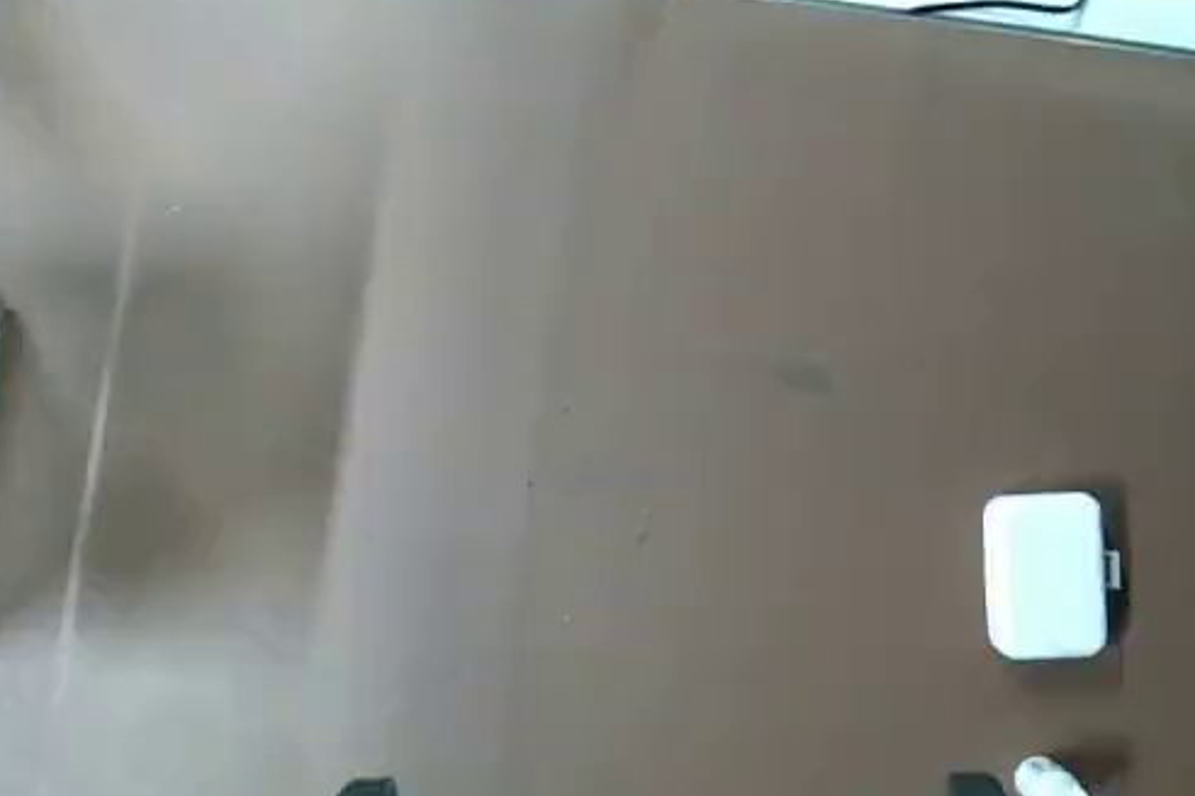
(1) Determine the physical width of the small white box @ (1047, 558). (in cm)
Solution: Probably around 7.9 centimetres.
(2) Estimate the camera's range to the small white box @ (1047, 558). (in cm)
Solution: Roughly 62.0 centimetres.
